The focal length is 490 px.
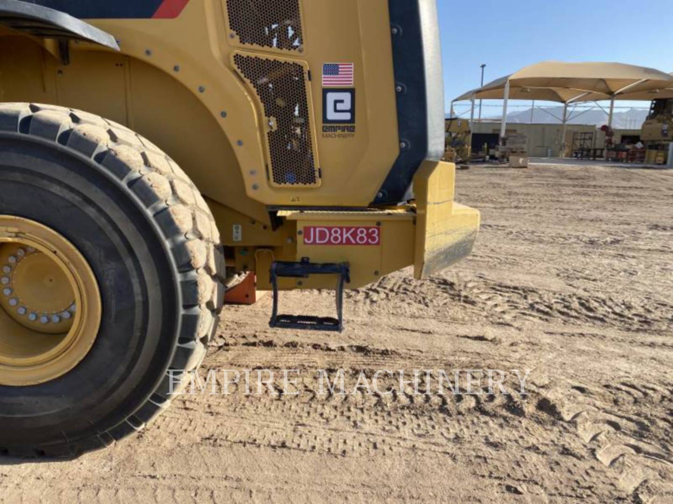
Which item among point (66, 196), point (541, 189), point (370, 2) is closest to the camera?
point (66, 196)

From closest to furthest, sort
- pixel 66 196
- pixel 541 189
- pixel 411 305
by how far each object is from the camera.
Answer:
pixel 66 196 < pixel 411 305 < pixel 541 189

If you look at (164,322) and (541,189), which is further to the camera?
(541,189)

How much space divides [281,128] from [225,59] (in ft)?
1.54

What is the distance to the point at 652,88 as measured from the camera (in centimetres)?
3547

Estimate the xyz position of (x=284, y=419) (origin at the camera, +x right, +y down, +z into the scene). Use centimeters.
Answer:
(-30, 97, 284)

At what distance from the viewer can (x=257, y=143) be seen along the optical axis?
9.16 feet

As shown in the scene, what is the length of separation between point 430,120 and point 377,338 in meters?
1.85

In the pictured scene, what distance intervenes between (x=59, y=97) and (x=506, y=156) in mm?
27465

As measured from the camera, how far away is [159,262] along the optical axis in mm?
2221

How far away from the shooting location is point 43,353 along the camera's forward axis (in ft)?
7.61

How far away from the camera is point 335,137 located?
2859mm

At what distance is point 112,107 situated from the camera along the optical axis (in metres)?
2.91

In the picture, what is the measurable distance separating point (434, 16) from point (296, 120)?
106cm

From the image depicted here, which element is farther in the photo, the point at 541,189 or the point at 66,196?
the point at 541,189

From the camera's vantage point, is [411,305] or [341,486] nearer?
[341,486]

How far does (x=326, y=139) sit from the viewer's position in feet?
9.39

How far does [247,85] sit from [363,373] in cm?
201

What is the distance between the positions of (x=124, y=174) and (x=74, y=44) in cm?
106

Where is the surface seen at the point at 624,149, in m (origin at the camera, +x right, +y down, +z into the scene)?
(19.13, -6.84, 32.59)

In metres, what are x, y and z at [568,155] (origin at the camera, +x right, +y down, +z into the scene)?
(19.16, -7.97, 40.53)

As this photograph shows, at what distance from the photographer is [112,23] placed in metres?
2.63

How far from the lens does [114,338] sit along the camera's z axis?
2258 millimetres
